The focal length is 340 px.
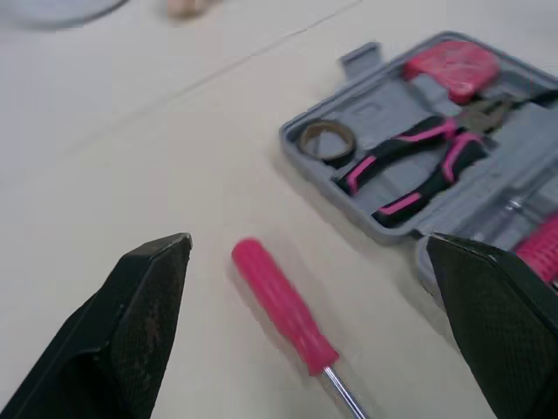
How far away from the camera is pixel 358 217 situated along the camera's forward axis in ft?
0.699

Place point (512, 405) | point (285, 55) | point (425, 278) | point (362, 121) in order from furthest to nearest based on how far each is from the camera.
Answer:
point (285, 55) > point (362, 121) > point (425, 278) > point (512, 405)

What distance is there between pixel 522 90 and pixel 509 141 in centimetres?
7.1

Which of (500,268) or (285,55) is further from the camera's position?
(285,55)

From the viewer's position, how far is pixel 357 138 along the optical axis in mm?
254

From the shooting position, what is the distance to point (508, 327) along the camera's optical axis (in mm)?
66

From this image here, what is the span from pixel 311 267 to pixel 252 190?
0.242ft

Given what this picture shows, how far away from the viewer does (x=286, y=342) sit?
7.80 inches

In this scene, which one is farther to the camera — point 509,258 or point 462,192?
point 462,192

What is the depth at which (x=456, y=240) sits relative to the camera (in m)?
0.089

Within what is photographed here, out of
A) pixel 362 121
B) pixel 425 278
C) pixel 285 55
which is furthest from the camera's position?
pixel 285 55

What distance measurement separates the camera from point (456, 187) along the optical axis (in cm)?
21.7

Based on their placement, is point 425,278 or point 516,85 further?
point 516,85

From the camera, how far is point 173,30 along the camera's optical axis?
395 millimetres

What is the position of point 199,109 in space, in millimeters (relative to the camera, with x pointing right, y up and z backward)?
(-74, 93, -313)

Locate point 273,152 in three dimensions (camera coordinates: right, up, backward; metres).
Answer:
(-0.006, 0.046, -0.271)

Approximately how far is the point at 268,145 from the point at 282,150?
0.52 inches

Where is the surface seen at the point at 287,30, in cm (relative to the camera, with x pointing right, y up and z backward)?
(0.7, 19.4, -36.8)

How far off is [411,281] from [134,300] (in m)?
0.177

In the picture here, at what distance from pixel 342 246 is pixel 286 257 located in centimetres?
3.7

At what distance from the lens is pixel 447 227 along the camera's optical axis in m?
0.200

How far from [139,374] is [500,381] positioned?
0.236ft

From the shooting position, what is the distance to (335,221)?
0.232m
